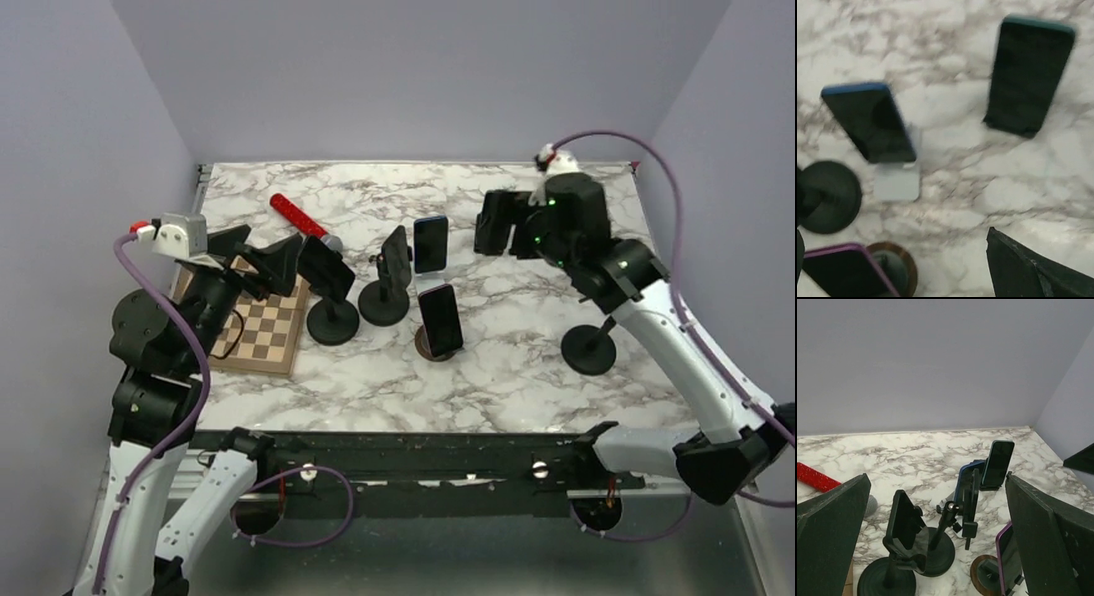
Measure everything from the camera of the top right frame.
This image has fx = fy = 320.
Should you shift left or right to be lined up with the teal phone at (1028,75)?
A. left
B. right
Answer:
B.
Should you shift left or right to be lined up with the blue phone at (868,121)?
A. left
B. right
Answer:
A.
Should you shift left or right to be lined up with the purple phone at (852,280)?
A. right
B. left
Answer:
B.
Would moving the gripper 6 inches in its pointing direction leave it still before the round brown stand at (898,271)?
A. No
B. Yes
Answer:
A.
